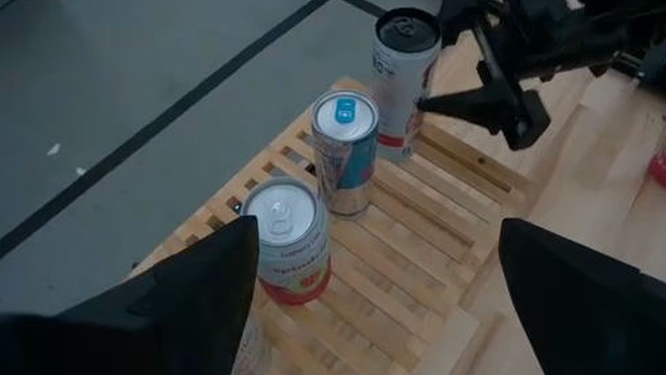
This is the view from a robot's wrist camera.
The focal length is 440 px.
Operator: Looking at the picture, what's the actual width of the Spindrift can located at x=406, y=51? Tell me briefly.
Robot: Just about 49 mm.
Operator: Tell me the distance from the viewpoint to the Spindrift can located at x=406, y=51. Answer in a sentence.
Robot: I'd say 340 mm.
